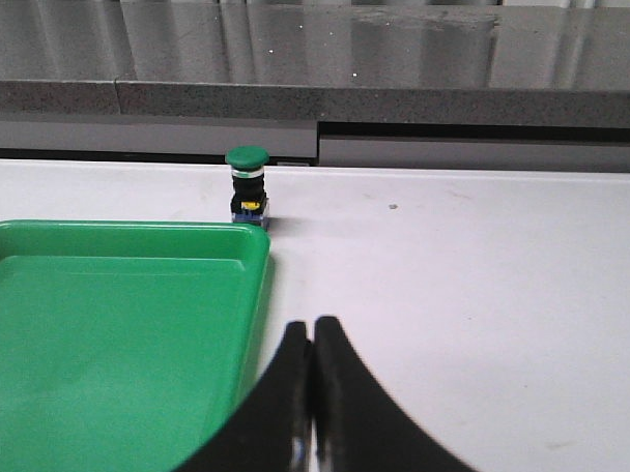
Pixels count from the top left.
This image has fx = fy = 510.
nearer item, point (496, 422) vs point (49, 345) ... Point (496, 422).
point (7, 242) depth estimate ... 44.0 centimeters.
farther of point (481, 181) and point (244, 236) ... Point (481, 181).
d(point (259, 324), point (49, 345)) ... 14.4 centimeters.
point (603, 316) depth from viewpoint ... 37.5 centimeters.
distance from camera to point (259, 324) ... 37.0 centimeters.
